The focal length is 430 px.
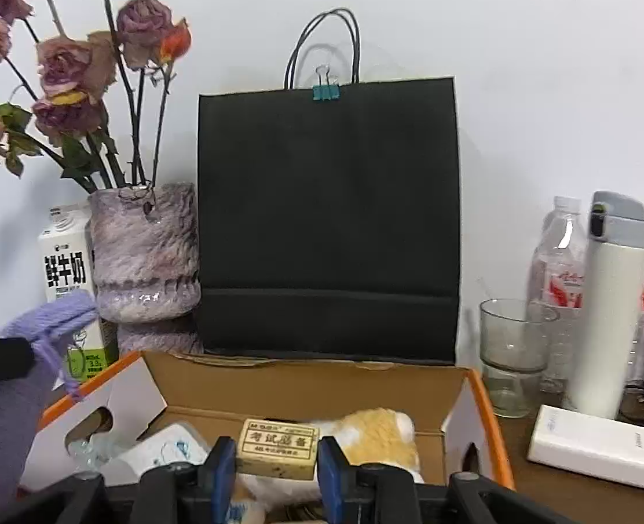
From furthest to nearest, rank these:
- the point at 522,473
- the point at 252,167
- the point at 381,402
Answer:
1. the point at 252,167
2. the point at 381,402
3. the point at 522,473

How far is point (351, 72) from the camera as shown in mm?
436

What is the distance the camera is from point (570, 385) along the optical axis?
36.8 centimetres

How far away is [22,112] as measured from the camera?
0.399 metres

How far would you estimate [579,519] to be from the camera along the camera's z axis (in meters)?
0.238

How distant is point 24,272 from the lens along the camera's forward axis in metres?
0.596

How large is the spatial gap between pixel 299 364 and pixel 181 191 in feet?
0.735

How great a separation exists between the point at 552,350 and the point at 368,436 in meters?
0.267

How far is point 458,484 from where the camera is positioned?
0.264 ft

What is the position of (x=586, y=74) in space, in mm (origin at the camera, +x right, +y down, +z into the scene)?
(331, -250, 428)

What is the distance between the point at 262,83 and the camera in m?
0.491

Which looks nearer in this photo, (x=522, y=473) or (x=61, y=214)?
(x=522, y=473)

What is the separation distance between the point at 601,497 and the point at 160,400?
0.434m

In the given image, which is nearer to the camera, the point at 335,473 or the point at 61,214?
the point at 335,473

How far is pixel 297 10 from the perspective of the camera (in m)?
0.470

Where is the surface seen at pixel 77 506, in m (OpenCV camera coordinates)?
(-0.045, 0.044, 0.061)

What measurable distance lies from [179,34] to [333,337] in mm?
306

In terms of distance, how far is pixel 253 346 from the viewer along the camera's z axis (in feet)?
1.397

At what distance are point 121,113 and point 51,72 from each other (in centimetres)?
20.4

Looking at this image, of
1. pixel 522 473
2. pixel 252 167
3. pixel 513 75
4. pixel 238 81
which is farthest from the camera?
pixel 238 81

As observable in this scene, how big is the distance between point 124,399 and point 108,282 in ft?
0.430

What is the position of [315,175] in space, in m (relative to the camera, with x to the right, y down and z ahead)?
(-0.005, -0.081, 0.402)

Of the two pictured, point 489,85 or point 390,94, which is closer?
point 390,94
